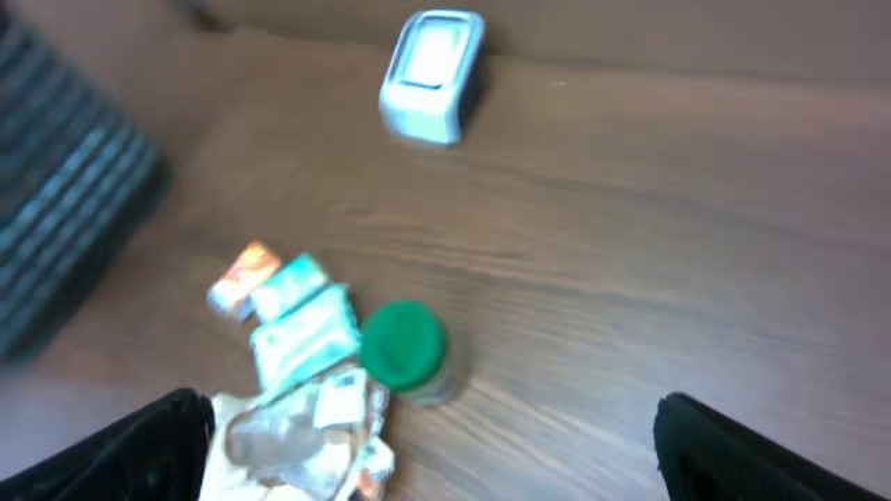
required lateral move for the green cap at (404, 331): left
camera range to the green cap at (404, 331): 336 millimeters
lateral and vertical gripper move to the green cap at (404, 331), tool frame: left: 29 millimeters; down: 124 millimeters
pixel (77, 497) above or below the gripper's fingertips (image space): below
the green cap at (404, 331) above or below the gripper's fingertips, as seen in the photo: above
